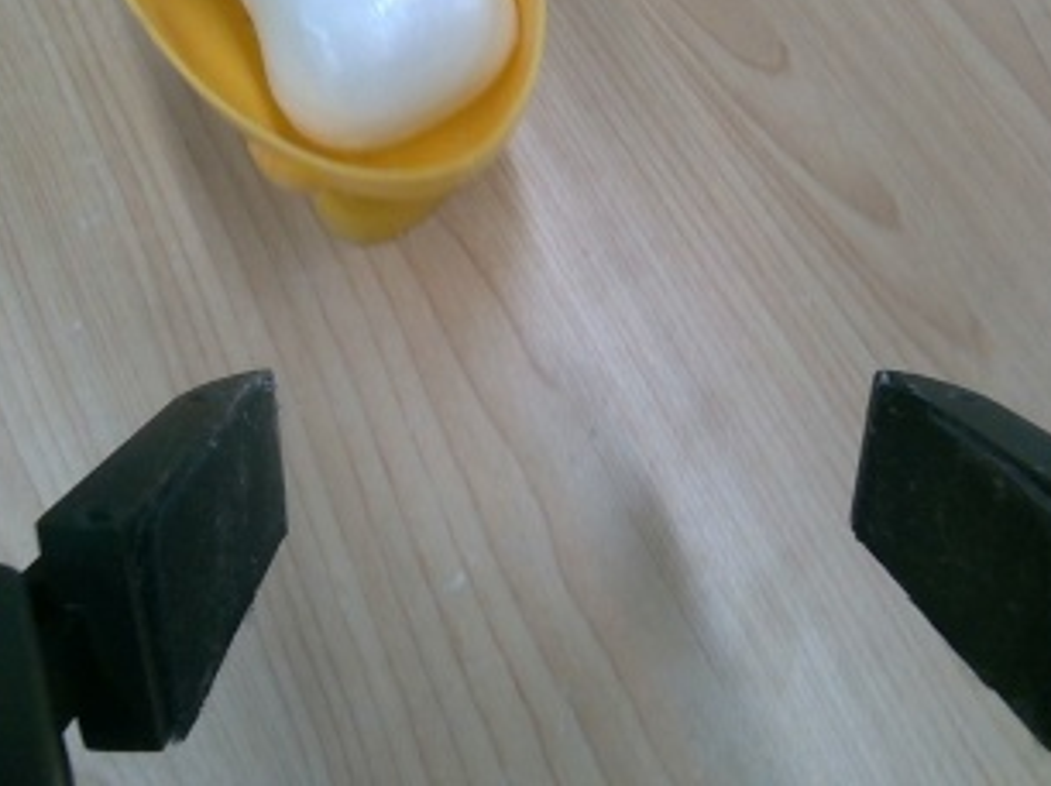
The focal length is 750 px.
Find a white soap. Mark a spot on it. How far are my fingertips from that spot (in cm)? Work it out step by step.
Where the fingertips would meet: at (569, 417), depth ~ 11.2 cm
White soap: at (386, 36), depth ~ 13.5 cm
Ahead = object depth - fingertip depth = 13.5 - 11.2 = 2.3 cm
Right of the fingertips ~ -3.1 cm
Down from the fingertips ~ -6.8 cm
Total distance = sqrt(ahead**2 + right**2 + down**2) = sqrt(2.3**2 + (-3.1)**2 + (-6.8)**2) = 7.8 cm
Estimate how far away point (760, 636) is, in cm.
15.9
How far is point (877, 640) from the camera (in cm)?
15.9
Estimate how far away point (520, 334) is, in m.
0.18
